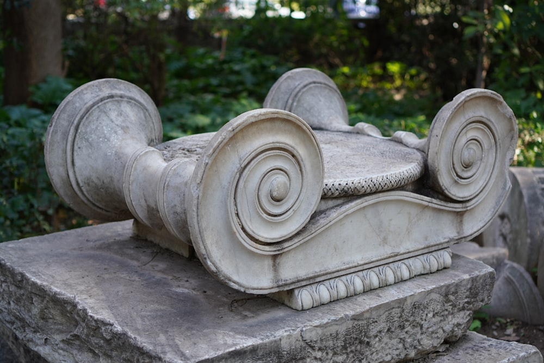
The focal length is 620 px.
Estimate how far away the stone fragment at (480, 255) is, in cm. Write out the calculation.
Edges: (451, 248), (507, 259)
True size ≈ 33.2 cm
Size in the image = √((507 − 451)² + (259 − 248)²) = 57 px
Depth = focal length × true size / size in the image = 620 × 33.2 / 57 = 361.1 cm
